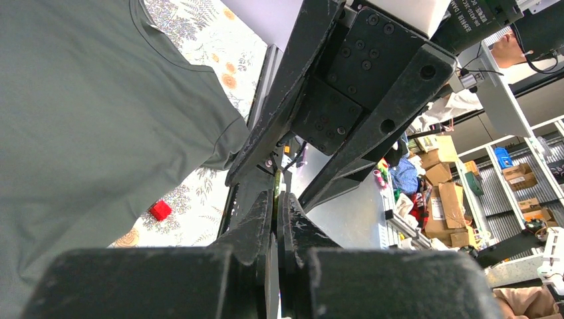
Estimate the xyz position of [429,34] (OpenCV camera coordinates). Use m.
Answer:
(0.080, -0.071, 0.156)

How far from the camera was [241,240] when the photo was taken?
8.1 cm

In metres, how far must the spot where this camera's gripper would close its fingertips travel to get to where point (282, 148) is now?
0.458

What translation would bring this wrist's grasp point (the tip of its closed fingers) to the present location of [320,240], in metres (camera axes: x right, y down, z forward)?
(0.013, 0.003, -0.068)

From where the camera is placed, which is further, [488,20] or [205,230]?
[205,230]

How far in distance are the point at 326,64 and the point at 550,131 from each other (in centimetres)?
466.7

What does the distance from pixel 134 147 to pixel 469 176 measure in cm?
445.8

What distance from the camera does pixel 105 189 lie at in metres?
0.330

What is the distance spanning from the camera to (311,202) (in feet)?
0.524

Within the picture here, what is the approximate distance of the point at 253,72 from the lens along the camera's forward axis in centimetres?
66.3

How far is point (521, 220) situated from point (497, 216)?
1.497ft

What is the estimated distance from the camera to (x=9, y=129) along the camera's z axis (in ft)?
0.968

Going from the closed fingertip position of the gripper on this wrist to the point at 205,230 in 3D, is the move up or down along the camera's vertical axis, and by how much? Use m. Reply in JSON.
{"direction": "down", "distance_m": 0.079}

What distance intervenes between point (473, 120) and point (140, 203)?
476.8 cm

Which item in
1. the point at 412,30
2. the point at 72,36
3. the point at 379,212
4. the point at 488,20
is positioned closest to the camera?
the point at 412,30

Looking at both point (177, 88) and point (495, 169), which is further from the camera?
point (495, 169)

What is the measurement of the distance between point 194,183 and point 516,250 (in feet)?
2.844

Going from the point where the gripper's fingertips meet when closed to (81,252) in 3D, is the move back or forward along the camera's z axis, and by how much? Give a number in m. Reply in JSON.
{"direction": "back", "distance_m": 0.116}

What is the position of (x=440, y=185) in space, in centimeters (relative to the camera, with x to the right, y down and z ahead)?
(82.3, 12.1, 148.8)

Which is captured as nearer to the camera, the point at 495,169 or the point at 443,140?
the point at 443,140

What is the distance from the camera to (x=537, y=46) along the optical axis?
2.447 feet

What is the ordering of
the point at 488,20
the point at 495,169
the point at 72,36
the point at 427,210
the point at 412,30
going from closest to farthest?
the point at 412,30
the point at 488,20
the point at 72,36
the point at 427,210
the point at 495,169

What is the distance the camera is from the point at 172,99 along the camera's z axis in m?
0.455

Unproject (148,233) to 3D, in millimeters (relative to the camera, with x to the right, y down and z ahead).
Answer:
(-168, 89, 355)

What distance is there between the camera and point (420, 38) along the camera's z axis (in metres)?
0.149

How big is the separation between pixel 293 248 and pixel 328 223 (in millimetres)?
574

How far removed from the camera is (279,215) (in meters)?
0.108
